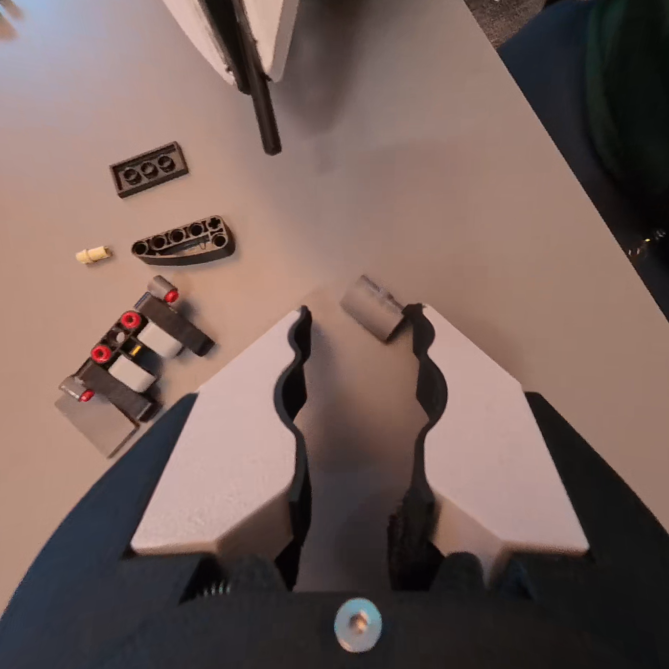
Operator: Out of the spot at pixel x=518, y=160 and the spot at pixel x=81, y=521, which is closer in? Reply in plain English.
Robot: The spot at pixel x=81, y=521 is in front.
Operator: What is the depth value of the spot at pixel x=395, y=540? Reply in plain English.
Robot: Approximately 13.6 centimetres.
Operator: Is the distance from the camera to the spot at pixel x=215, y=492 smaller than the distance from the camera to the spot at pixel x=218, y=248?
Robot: Yes.
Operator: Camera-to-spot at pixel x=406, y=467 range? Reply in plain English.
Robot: Estimated at 14.2 centimetres.
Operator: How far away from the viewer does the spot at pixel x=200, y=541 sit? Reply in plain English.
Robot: Roughly 6.3 centimetres.
